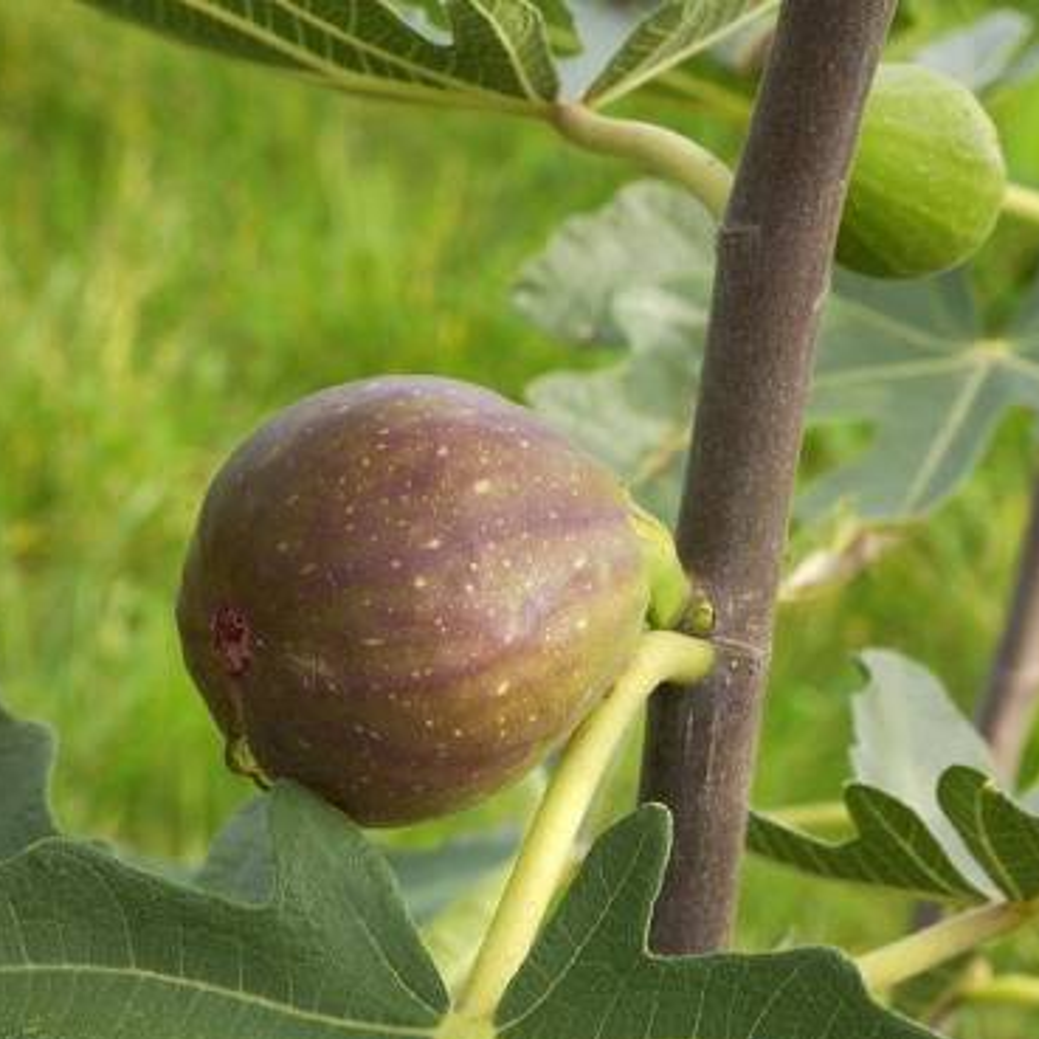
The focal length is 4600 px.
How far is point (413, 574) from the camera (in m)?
0.480
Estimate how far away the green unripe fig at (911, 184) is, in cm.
52.6
